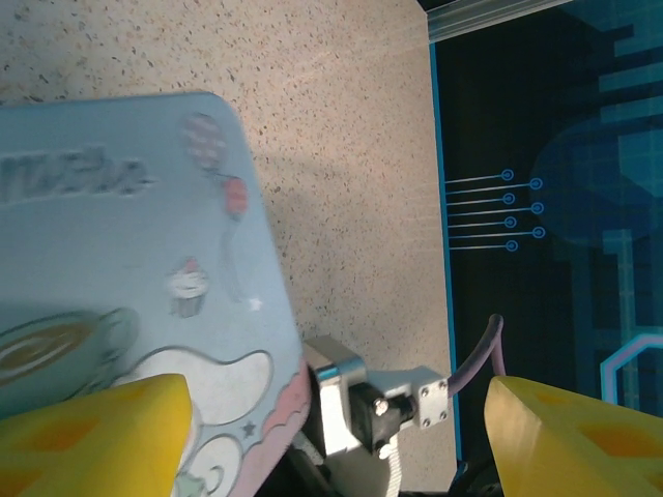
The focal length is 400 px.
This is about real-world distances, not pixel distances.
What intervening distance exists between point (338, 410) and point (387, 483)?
1.75 inches

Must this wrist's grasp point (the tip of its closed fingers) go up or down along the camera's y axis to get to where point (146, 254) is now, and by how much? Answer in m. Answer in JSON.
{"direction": "up", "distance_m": 0.033}

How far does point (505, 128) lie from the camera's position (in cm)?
62.0

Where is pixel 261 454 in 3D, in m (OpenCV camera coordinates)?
(-0.024, 0.071, 0.138)

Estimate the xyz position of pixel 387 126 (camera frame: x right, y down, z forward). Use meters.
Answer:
(0.063, -0.135, 0.448)

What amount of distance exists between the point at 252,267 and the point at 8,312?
0.07m

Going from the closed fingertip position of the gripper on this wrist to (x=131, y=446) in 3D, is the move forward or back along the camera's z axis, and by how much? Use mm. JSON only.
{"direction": "back", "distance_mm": 25}

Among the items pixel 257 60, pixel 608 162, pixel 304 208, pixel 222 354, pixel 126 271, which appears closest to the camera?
pixel 126 271

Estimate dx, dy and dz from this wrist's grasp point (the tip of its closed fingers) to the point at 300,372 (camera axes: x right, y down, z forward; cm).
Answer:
(-1.3, 1.4, 6.5)

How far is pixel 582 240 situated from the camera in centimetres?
57.8

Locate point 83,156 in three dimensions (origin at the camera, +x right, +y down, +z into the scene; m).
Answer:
(-0.056, -0.020, 0.090)

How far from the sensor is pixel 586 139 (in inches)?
22.28

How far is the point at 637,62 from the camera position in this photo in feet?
1.74

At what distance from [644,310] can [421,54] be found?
1.539 feet

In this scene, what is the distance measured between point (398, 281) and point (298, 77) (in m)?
0.24

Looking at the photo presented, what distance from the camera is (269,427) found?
0.464 ft

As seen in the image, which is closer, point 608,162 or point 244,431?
point 244,431

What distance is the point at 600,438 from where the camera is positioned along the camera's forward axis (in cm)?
6.8

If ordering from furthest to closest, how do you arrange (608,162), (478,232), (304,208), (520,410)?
1. (478,232)
2. (608,162)
3. (304,208)
4. (520,410)

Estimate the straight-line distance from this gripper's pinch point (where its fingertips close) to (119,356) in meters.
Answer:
0.05

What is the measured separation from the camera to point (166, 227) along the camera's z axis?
0.352 feet

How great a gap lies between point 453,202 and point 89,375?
64.2 centimetres

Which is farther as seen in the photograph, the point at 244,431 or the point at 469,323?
the point at 469,323

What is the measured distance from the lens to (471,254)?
659 mm

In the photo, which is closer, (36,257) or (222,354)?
(36,257)

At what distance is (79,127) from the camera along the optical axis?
9.0 centimetres

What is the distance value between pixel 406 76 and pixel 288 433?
47.4 cm
